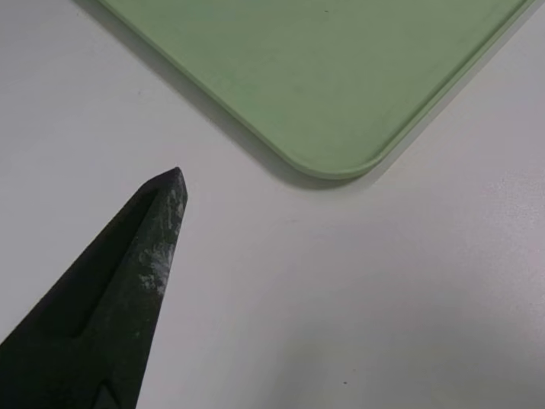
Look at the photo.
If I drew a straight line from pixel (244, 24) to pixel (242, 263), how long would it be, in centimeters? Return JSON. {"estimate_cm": 13.8}
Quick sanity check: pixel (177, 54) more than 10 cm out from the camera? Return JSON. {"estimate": true}
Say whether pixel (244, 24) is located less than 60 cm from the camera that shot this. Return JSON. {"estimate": true}
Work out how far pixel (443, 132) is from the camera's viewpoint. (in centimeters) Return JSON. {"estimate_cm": 25.4}
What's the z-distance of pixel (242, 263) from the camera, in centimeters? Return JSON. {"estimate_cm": 23.2}
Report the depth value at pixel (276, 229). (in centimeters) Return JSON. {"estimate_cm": 23.8}
